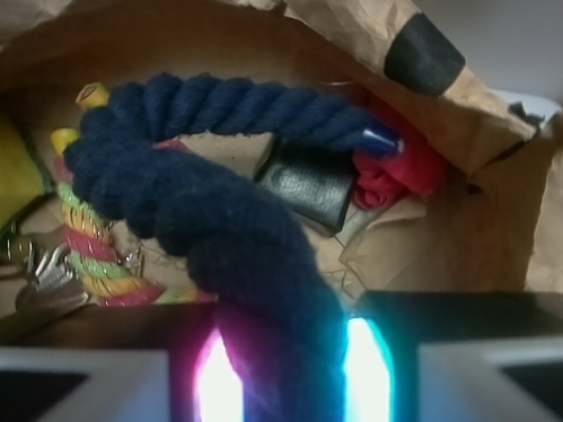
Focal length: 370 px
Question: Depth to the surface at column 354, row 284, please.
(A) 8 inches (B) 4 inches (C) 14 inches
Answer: (A)

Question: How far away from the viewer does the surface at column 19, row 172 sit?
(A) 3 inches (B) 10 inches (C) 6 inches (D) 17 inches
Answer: (C)

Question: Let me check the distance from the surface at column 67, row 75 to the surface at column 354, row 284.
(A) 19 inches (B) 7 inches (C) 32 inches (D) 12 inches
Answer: (B)

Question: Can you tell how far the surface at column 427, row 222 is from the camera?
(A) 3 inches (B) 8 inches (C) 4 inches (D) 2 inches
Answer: (B)

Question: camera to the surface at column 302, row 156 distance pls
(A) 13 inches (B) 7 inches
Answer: (B)

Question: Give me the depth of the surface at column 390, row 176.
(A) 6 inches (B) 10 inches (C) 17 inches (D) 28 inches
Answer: (A)

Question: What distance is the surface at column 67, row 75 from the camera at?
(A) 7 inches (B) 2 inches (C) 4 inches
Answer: (A)

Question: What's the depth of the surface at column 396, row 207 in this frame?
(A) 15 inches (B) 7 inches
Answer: (B)

